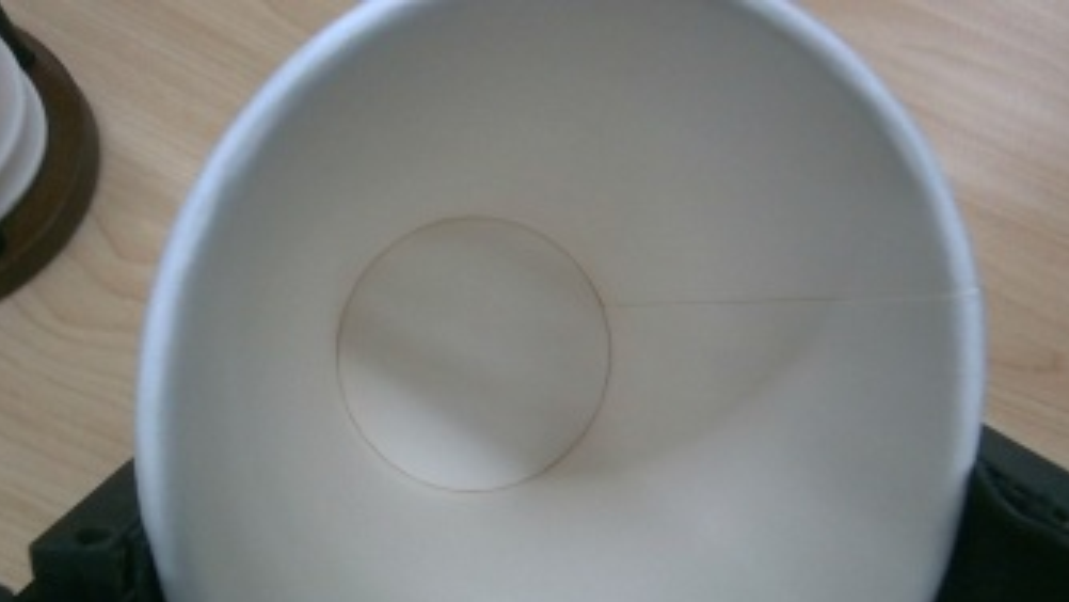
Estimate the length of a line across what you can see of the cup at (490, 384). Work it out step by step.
Physical span: about 8.1 cm
Endpoints: (142, 384), (980, 384)
Apparent span = 980 - 142 = 838 px
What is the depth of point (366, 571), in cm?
8.7
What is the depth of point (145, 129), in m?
0.221
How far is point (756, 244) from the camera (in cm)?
8.8
